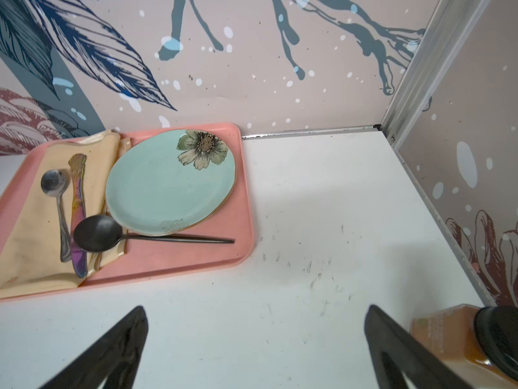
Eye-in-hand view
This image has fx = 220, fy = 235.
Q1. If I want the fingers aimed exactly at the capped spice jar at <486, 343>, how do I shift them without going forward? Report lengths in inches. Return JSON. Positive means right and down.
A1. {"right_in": 6.3, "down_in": 2.7}

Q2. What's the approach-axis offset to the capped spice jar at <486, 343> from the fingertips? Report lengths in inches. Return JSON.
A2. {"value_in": 1.2}

